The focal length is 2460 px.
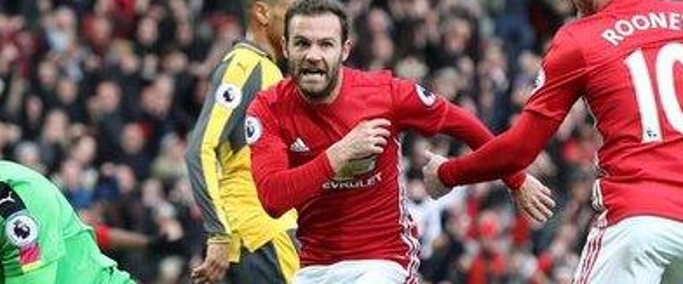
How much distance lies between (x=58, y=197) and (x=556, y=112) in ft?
7.00

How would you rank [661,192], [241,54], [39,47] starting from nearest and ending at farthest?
[661,192] < [241,54] < [39,47]

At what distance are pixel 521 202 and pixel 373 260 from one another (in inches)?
28.6

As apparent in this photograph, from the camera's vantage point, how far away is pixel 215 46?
2568 centimetres

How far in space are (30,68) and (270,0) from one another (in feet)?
38.9

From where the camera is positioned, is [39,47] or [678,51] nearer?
[678,51]

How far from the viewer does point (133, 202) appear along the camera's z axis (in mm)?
21284

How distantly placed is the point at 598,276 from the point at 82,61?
48.2 feet

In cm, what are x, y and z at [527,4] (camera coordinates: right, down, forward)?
(214, -159, 2832)

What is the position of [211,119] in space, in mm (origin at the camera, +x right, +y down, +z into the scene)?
(-657, -115, 12434)

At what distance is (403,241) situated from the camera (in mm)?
11313

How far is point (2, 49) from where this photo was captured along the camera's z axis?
24.1m

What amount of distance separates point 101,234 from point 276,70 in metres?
4.64

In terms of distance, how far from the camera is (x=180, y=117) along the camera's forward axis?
24.0 metres

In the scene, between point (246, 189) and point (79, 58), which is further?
point (79, 58)

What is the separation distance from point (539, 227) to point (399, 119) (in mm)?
12163

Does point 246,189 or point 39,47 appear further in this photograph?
point 39,47

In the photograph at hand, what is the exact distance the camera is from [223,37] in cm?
2551

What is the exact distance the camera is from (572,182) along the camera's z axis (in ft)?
78.4

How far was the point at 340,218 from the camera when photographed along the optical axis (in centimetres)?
1123

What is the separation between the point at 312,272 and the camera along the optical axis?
1136 centimetres

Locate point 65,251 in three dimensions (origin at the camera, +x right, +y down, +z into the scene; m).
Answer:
(-1.17, 0.46, 10.37)

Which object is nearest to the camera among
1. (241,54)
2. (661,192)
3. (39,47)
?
(661,192)
